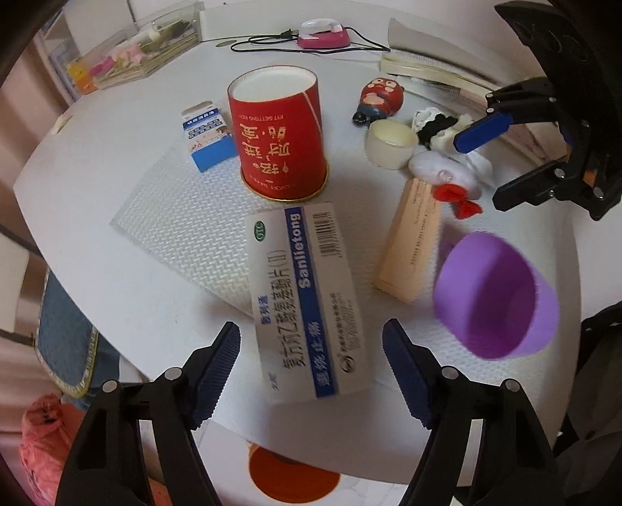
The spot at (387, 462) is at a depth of 11 cm.
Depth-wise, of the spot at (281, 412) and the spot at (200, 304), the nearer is the spot at (281, 412).
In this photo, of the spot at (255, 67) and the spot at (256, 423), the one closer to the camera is the spot at (256, 423).
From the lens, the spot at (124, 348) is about 13 cm away.
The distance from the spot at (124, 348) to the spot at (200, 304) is 8 cm.
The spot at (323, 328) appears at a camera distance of 12 cm.
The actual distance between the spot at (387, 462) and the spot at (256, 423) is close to 9 cm.
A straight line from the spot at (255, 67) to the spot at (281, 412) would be 41 cm long.
